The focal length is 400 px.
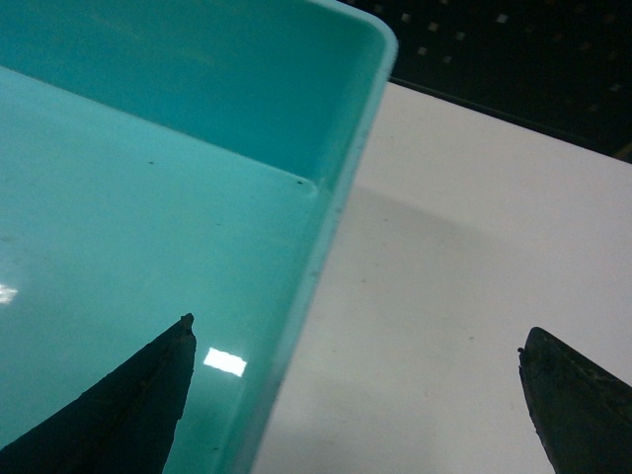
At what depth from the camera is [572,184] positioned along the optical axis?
25.8 centimetres

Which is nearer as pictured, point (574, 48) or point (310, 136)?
point (310, 136)

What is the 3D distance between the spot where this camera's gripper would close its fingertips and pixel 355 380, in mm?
94

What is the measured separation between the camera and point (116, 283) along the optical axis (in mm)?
183

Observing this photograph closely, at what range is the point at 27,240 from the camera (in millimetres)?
186

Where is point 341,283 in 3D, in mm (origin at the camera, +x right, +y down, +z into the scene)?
(9, 20, 204)

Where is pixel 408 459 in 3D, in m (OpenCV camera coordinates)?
(0.038, 0.095, 0.176)

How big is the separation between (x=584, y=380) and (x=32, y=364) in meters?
0.197

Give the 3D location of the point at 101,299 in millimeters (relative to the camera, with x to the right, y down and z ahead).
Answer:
(-101, 25, 180)

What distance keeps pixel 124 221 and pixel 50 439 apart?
150 mm

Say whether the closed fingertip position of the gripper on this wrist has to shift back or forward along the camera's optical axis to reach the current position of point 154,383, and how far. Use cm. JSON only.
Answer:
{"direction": "back", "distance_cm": 2.2}

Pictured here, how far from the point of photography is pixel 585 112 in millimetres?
583

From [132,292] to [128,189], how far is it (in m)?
0.056

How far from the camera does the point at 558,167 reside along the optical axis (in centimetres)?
26.2

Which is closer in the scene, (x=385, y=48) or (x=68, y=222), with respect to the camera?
(x=385, y=48)

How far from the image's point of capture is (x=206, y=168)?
213mm

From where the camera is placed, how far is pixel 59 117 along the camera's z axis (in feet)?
0.699

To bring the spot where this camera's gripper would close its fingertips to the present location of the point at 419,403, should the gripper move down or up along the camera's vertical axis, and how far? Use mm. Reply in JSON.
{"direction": "down", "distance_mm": 52}

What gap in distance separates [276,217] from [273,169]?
29mm

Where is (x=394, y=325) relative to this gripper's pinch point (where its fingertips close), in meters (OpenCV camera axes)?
(0.027, 0.017, 0.099)

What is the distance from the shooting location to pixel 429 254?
0.220m

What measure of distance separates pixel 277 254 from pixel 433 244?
3.43 inches

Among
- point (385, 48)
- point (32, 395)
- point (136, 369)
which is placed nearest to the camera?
point (136, 369)

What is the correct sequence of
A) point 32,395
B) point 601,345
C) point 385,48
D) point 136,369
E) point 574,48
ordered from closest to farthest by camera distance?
point 136,369 < point 385,48 < point 32,395 < point 601,345 < point 574,48

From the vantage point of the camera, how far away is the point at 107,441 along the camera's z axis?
0.218 feet

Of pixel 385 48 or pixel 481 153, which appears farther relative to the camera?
pixel 481 153

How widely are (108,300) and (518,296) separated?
20.9cm
